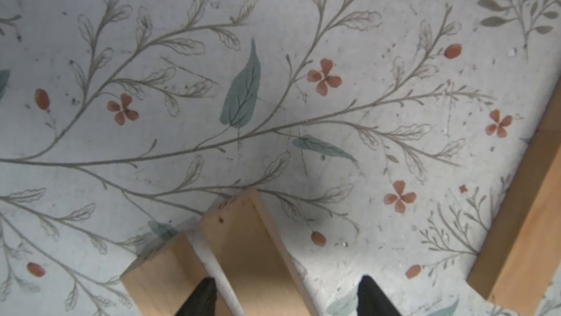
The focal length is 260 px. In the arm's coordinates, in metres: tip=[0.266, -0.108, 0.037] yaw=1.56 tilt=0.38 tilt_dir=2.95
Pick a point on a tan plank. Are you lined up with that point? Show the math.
Tan plank: at (238, 227)
Spot straight below the gripper: (283, 273)
Error right in the picture ≈ -0.018 m
Error up in the picture ≈ 0.020 m
Picture right, in the arm's axes = (cos(yaw), sin(yaw)) = (cos(1.56), sin(1.56)) = (0.011, 1.000)
Picture up, in the arm's axes = (-sin(yaw), cos(yaw)) = (-1.000, 0.011)
Move = error right × picture right + error up × picture up = -0.018 × (0.011, 1.000) + 0.020 × (-1.000, 0.011) = (-0.020, -0.018) m
Goal = tip + move = (0.266, -0.108) + (-0.020, -0.018) = (0.246, -0.126) m
Distance to move = √((-0.020)² + (-0.018)²) = 0.027 m
Lined up (within 0.02 m)? 0.027 ≥ 0.02, so no
